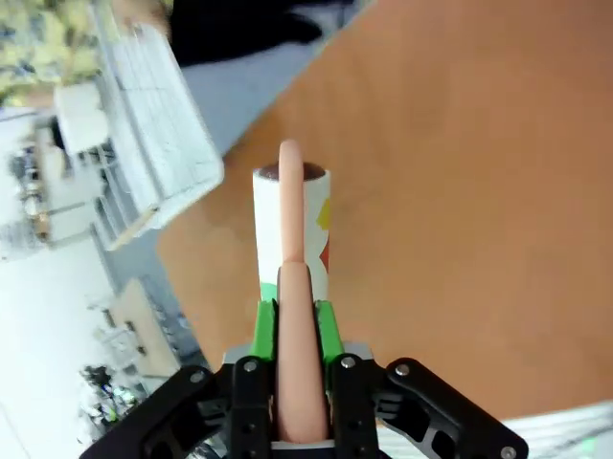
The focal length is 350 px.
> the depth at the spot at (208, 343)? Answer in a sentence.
That's 97.2 centimeters.
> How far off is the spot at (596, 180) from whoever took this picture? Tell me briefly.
Depth: 26.0 centimeters.
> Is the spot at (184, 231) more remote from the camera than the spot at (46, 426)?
no
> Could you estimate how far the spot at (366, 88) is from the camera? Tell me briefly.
About 40.9 centimeters from the camera.
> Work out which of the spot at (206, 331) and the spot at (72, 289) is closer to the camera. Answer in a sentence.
It looks like the spot at (206, 331) is nearer.
